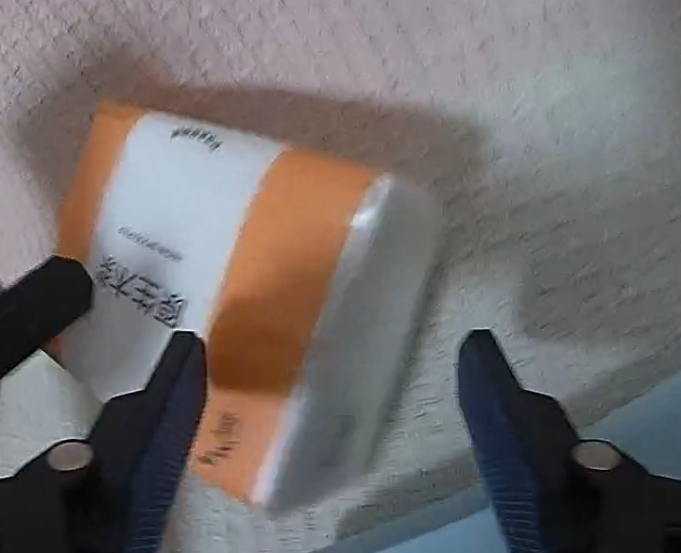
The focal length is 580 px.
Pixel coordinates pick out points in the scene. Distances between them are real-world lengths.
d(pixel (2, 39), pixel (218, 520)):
0.189 metres
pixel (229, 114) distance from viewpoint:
0.190 metres
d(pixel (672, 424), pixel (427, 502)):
0.060 metres
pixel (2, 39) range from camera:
0.183 metres
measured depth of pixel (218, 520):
0.165 metres
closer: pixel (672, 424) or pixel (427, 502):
pixel (672, 424)
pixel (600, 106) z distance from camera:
0.127 metres
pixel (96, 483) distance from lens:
0.077 metres
